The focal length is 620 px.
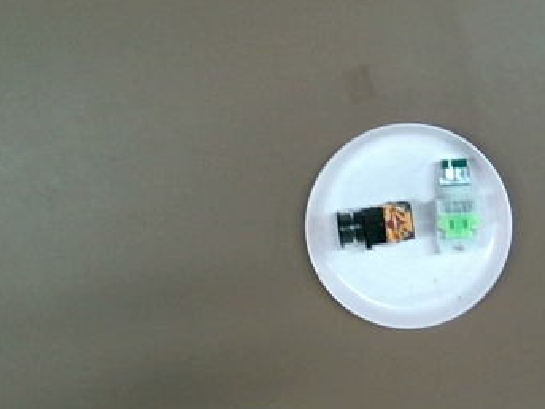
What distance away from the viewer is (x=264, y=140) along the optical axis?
1.884ft

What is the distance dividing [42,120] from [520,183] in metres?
0.447

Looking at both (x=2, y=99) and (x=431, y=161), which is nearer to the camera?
(x=431, y=161)

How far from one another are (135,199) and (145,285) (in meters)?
0.082

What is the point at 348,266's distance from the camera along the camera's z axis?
56.8 centimetres

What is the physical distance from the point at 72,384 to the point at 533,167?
0.484 metres

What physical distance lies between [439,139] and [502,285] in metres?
0.148

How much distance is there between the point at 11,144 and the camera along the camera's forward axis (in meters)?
0.611

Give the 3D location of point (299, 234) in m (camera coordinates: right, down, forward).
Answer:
(0.026, 0.028, 0.575)

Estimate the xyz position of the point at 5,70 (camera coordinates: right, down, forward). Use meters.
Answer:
(-0.245, -0.123, 0.607)

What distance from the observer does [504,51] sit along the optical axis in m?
0.536

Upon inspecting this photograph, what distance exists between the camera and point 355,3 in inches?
21.82

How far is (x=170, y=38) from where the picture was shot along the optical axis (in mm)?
581

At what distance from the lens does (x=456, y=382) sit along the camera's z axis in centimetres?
56.0

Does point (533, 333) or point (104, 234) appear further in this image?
point (104, 234)

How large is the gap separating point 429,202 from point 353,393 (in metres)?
0.195

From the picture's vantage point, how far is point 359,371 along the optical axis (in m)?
0.574

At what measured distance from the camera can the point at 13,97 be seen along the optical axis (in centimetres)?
60.8

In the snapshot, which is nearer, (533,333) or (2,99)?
(533,333)

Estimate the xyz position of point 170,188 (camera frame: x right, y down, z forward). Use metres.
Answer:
(-0.093, -0.014, 0.590)

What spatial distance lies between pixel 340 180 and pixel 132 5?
0.247 meters
